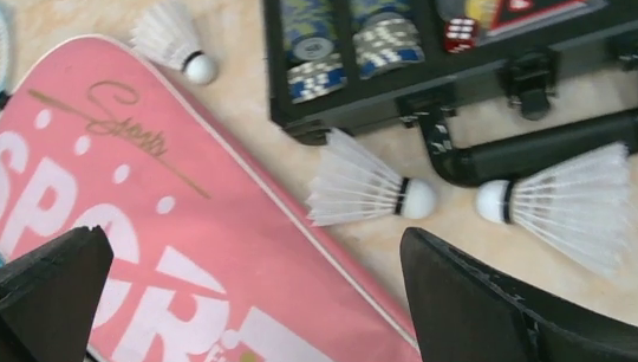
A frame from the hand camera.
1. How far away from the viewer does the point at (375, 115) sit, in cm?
Looks like 34.6 centimetres.
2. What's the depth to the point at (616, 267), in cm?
Its depth is about 30.6 centimetres.
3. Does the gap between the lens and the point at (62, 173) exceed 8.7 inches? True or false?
true
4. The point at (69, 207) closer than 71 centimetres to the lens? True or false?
true
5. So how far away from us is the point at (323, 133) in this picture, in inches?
Close to 14.5 inches.
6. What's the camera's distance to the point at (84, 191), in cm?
It's roughly 43.9 centimetres from the lens.
